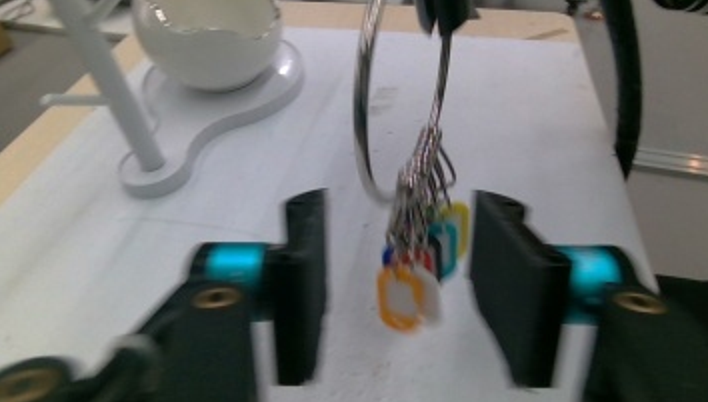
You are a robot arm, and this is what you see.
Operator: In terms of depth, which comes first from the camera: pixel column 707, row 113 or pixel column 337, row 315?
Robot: Pixel column 337, row 315
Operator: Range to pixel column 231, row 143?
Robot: Roughly 0.404m
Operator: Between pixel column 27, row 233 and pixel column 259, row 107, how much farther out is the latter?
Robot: Roughly 0.074m
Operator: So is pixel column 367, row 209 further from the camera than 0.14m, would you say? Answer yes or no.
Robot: Yes
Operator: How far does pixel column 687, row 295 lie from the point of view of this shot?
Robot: Roughly 0.393m
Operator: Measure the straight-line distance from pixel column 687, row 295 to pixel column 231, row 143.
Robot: Roughly 0.444m
